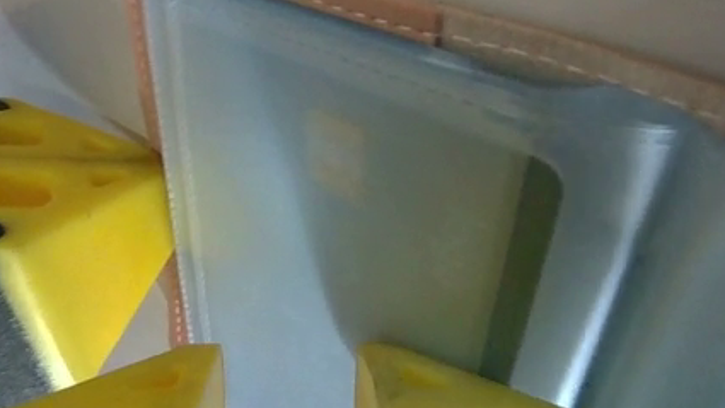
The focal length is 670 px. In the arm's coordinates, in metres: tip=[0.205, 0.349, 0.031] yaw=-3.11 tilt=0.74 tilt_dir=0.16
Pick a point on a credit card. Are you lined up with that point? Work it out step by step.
Credit card: pixel (422, 239)
Spot straight below the gripper: (325, 345)
Gap right in the image ~ 0.013 m
Gap up in the image ~ 0.028 m
Image right, in the arm's axes = (cos(yaw), sin(yaw)) = (cos(-3.11), sin(-3.11)) = (-1.000, -0.032)
Image up, in the arm's axes = (-sin(yaw), cos(yaw)) = (0.032, -1.000)
Move = gap right * image right + gap up * image up = 0.013 * (-1.000, -0.032) + 0.028 * (0.032, -1.000) = (-0.012, -0.028) m
Target = tip + move = (0.205, 0.349) + (-0.012, -0.028) = (0.193, 0.321) m
Length of the move = sqrt((-0.012)**2 + (-0.028)**2) = 0.030 m
Lined up (within 0.02 m)? 0.030 >= 0.02, so no
